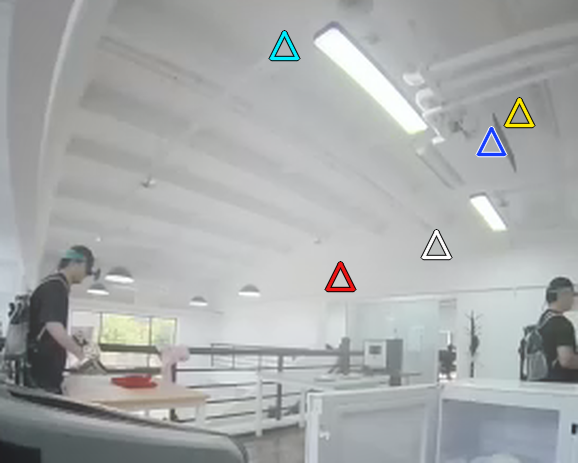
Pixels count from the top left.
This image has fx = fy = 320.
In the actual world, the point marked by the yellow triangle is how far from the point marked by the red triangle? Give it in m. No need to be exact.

3.7

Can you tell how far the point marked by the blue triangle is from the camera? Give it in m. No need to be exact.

2.5

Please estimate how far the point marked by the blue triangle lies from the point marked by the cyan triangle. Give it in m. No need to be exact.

1.8

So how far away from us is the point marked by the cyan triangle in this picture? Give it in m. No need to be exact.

2.6

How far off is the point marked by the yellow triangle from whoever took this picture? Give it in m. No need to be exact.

2.5

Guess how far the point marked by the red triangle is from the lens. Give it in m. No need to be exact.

5.5

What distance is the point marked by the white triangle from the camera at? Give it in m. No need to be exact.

5.1

